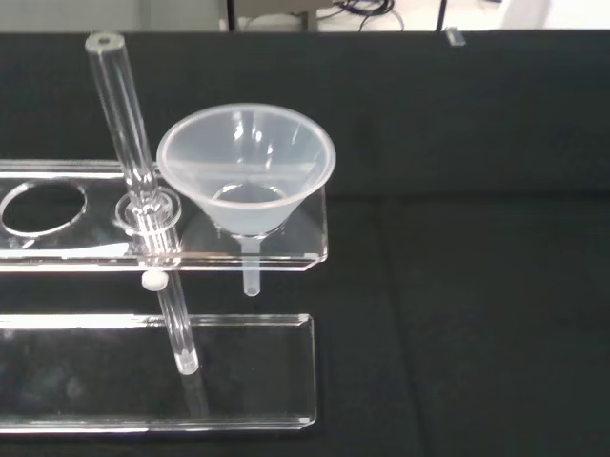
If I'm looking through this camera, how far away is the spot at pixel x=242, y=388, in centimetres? 44.9
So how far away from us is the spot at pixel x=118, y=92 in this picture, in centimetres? 26.3
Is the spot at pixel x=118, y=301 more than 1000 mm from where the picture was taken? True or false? false
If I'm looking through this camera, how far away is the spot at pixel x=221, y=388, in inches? 17.6
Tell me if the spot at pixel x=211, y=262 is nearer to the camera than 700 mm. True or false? true
